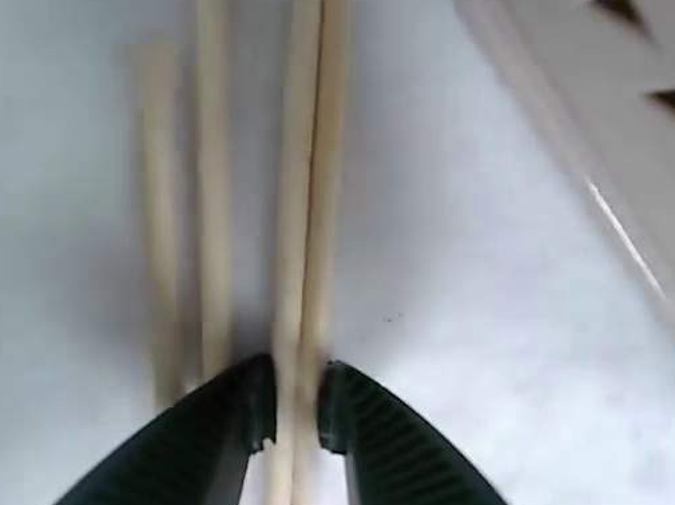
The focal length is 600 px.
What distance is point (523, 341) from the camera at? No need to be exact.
around 13 centimeters
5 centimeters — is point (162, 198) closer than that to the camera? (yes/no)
no
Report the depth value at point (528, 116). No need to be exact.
around 12 centimeters
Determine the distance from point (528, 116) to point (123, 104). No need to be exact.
around 7 centimeters
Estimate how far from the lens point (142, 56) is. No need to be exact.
around 11 centimeters
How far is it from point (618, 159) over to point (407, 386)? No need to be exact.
around 6 centimeters
